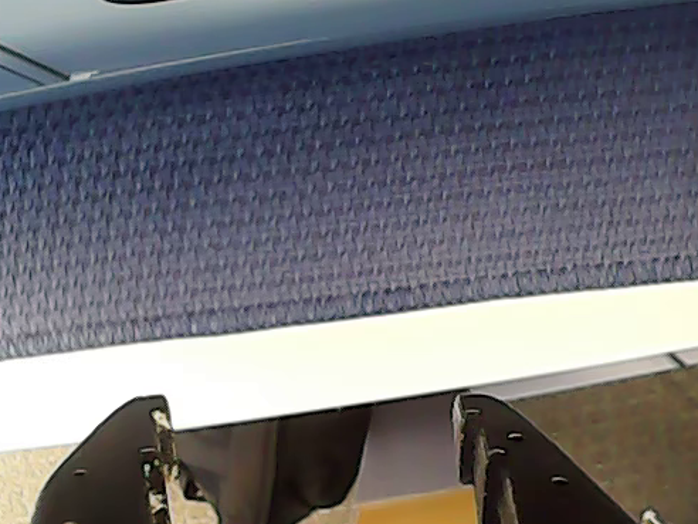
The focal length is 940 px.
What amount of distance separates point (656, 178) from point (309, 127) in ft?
0.334

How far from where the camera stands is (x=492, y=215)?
0.269 m

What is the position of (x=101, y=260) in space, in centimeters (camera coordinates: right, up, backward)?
(-7.5, 0.0, -28.0)

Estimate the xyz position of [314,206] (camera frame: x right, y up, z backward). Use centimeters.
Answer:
(-1.0, 1.6, -27.2)

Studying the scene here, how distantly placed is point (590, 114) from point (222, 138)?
0.107 meters

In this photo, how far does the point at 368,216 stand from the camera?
0.271 meters

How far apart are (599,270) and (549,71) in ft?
0.197

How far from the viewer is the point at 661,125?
0.864 feet

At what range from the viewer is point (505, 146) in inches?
10.50

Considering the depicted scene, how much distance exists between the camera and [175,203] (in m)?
0.276

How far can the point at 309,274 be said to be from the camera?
275 mm

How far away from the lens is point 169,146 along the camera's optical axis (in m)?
0.274

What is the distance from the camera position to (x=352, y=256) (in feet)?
0.896

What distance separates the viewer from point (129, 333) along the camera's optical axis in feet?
0.926

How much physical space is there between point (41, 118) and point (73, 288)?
0.052 metres

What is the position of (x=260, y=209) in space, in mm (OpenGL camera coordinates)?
(-26, 15, -274)

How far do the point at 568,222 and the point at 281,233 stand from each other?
8.4 cm
